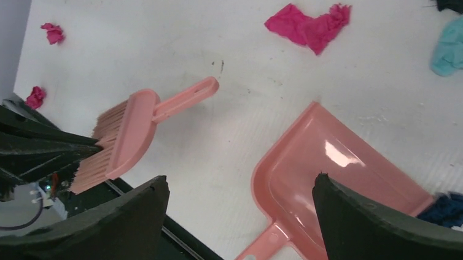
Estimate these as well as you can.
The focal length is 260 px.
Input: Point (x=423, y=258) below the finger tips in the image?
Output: Yes
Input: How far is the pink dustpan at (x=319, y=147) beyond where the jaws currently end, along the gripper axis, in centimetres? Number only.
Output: 10.2
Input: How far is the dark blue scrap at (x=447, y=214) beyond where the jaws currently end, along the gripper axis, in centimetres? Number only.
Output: 1.6
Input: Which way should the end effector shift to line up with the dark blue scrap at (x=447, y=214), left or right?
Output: right
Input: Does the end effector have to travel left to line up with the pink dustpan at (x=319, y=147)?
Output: No
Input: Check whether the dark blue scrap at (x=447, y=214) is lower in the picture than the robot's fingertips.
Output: Yes
